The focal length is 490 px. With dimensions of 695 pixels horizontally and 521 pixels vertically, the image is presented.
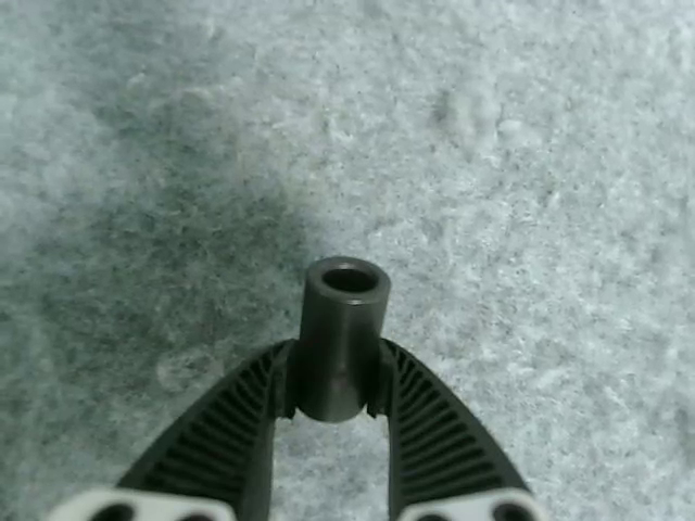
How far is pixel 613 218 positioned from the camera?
7.16 inches

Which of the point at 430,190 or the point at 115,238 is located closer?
the point at 115,238

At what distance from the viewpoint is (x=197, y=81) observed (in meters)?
0.16

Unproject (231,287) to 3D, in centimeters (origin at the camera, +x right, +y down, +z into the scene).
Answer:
(-3.9, 0.8, 15.0)

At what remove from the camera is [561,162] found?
7.24 inches

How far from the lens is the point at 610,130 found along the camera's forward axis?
192 mm

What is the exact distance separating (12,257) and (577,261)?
18.0 centimetres

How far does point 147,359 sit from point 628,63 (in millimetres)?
212

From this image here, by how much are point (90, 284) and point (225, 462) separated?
8.5 centimetres

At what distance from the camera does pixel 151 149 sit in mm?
155

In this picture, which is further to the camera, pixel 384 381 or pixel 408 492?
pixel 384 381

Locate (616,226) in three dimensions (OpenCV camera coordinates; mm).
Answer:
(95, -13, 181)

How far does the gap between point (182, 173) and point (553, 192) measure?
0.424ft

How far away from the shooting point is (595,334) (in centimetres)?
16.9

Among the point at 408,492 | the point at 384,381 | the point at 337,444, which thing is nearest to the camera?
the point at 408,492

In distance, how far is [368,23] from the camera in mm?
183

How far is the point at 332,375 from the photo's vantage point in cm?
11.3
